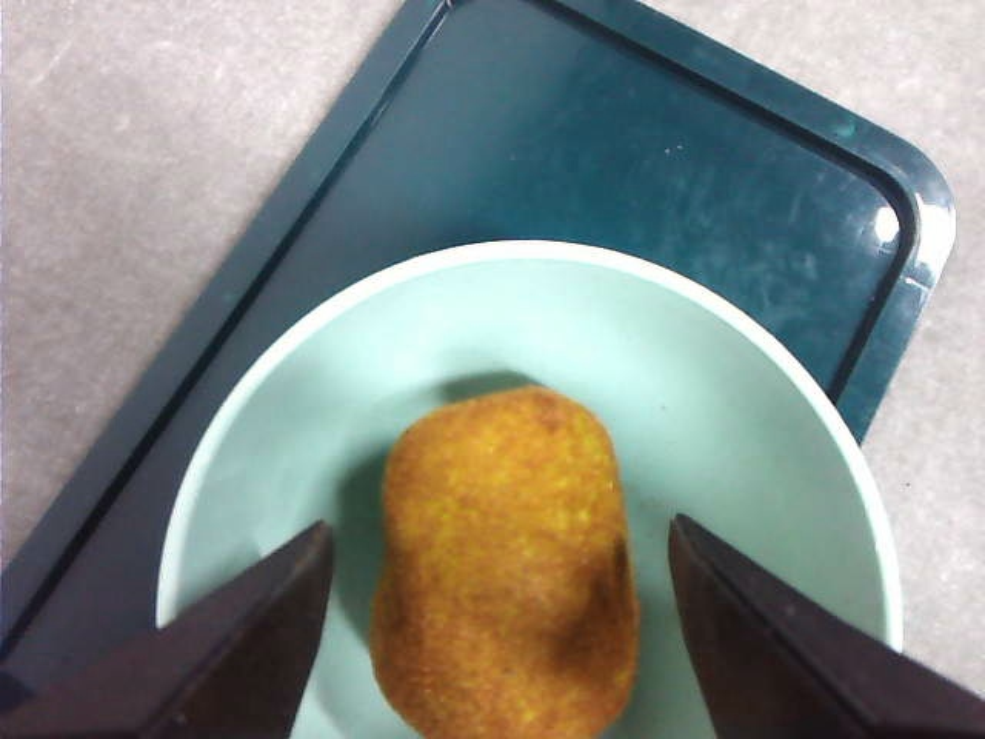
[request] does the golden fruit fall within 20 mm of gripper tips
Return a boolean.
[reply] true
